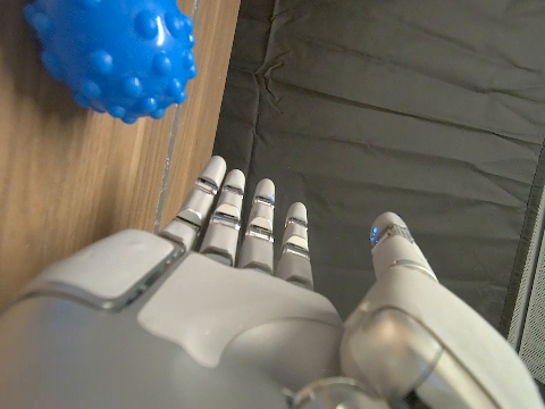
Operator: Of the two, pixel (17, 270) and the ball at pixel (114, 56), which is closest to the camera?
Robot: The ball at pixel (114, 56), I think.
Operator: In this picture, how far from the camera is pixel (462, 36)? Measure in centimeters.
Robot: The camera is 62.1 cm from pixel (462, 36).
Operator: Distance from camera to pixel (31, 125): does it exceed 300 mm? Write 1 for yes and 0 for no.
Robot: 0
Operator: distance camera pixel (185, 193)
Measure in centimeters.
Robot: Pixel (185, 193) sits about 39.5 cm away.
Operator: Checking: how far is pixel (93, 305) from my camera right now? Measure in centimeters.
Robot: Around 5.5 cm.
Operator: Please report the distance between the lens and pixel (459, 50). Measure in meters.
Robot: Roughly 0.622 m.
